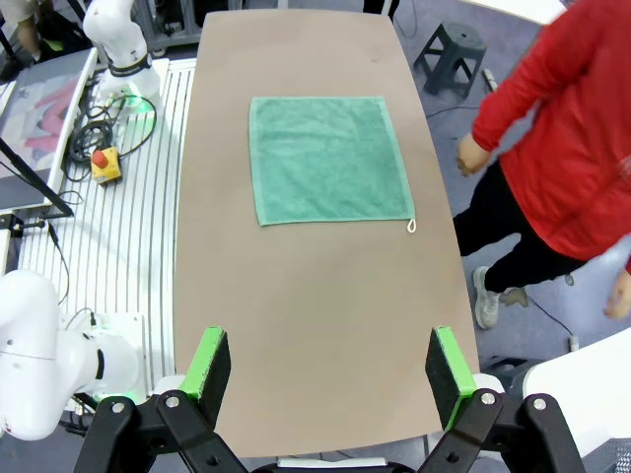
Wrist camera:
Which one is farther, camera-wise: the surface at [549, 120] or the surface at [455, 204]?
The surface at [455, 204]
What is the Euclidean distance between the surface at [549, 120] and the surface at [514, 291]?
129.3 centimetres
How far into the scene is the surface at [139, 273], counting from the camera?
78.6 centimetres
What's the distance to the surface at [327, 129] from the camera position?
81.0 centimetres
Which is the more faraway one, the surface at [514, 291] or the surface at [292, 180]?
The surface at [514, 291]
